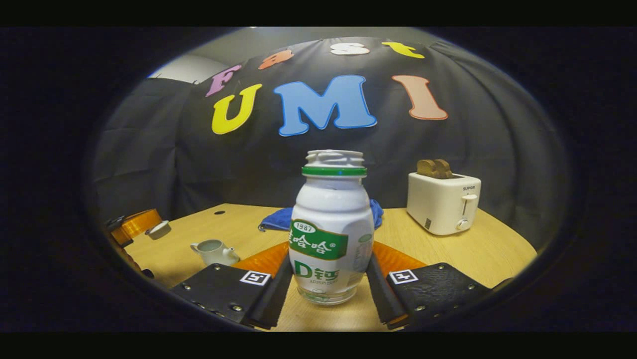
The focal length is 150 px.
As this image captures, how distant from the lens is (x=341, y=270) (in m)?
0.091

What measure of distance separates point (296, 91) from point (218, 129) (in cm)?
44.9

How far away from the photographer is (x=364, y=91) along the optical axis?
15.46 inches

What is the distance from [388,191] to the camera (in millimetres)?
485

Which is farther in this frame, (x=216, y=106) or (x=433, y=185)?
(x=216, y=106)

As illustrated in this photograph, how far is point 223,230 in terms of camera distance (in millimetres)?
405

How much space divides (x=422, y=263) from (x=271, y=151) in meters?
0.584

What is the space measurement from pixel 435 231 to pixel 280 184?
1.811 feet

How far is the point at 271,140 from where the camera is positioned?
1.734 ft

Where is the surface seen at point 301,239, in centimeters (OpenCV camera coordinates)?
(-1.1, 3.5, 9.1)

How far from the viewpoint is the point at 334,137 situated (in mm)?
476

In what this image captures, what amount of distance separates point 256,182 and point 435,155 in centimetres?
73.2

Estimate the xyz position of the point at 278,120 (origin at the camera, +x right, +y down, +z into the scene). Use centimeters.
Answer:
(-15.3, -30.5, 49.5)

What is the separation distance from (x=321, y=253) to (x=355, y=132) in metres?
0.468

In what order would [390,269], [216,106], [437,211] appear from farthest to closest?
[216,106] > [437,211] > [390,269]

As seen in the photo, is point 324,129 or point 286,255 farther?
point 324,129

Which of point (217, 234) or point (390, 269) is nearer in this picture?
point (390, 269)

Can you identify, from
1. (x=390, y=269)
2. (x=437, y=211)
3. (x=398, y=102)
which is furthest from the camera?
(x=398, y=102)

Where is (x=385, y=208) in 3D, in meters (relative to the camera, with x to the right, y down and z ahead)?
(0.244, 0.069, 0.508)

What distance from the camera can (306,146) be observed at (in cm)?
50.8

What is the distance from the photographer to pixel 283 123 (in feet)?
1.627

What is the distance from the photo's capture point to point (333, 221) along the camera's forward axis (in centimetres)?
8.4

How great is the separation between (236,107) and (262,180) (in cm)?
43.5
